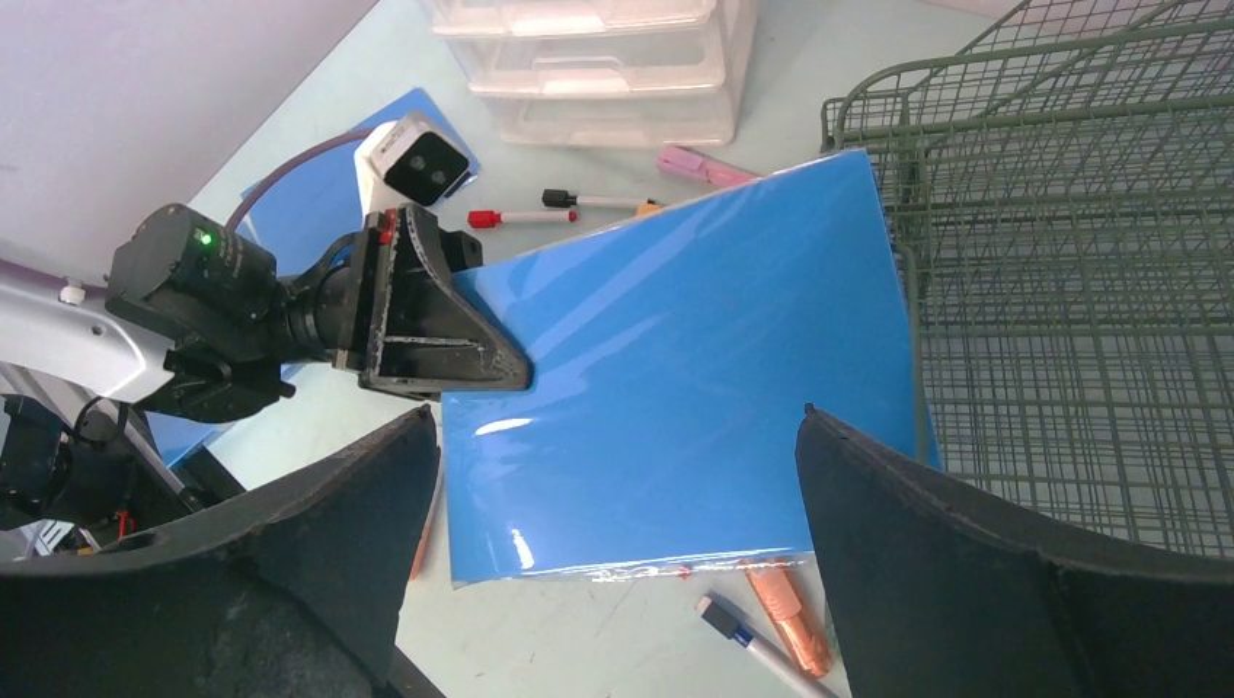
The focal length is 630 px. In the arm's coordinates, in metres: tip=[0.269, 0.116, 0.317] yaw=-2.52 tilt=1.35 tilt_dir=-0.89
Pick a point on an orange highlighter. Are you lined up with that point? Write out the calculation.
Orange highlighter: at (803, 639)
Going straight down, the gripper lands at: (694, 518)
Gap right in the picture ≈ 0.040 m
Gap up in the picture ≈ -0.044 m
Picture right, in the arm's axes = (cos(yaw), sin(yaw)) = (cos(-2.52), sin(-2.52)) = (-0.813, -0.582)
Picture up, in the arm's axes = (-sin(yaw), cos(yaw)) = (0.582, -0.813)
Move = gap right × picture right + gap up × picture up = 0.040 × (-0.813, -0.582) + (-0.044) × (0.582, -0.813) = (-0.058, 0.012) m
Target = tip + move = (0.269, 0.116) + (-0.058, 0.012) = (0.211, 0.128) m
Length of the move = √((-0.058)² + 0.012²) = 0.059 m
Lined up (within 0.02 m)? 0.059 ≥ 0.02, so no
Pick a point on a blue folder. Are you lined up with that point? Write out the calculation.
Blue folder: at (713, 316)
Going straight down, the gripper lands at: (694, 518)
Gap right in the picture ≈ 0.015 m
Gap up in the picture ≈ 0.083 m
Picture right, in the arm's axes = (cos(yaw), sin(yaw)) = (cos(-2.52), sin(-2.52)) = (-0.813, -0.582)
Picture up, in the arm's axes = (-sin(yaw), cos(yaw)) = (0.582, -0.813)
Move = gap right × picture right + gap up × picture up = 0.015 × (-0.813, -0.582) + 0.083 × (0.582, -0.813) = (0.036, -0.076) m
Target = tip + move = (0.269, 0.116) + (0.036, -0.076) = (0.305, 0.040) m
Length of the move = √(0.036² + (-0.076)²) = 0.084 m
Lined up (within 0.02 m)? 0.084 ≥ 0.02, so no
